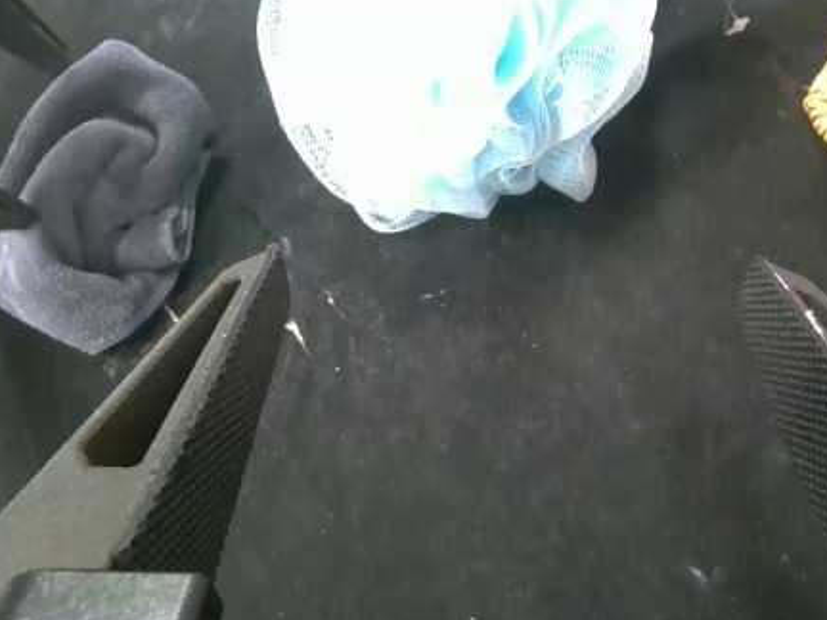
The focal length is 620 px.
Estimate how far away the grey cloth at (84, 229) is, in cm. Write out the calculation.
Physical size ~ 12.7 cm
Opposite edges: (35, 328), (165, 68)
Apparent size = sqrt((165 - 35)**2 + (328 - 68)**2) = 291 px
Depth = focal length * physical size / apparent size = 620 * 12.7 / 291 = 27.1 cm
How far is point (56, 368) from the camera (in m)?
0.28
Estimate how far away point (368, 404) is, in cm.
22.8
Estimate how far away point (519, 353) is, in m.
0.22
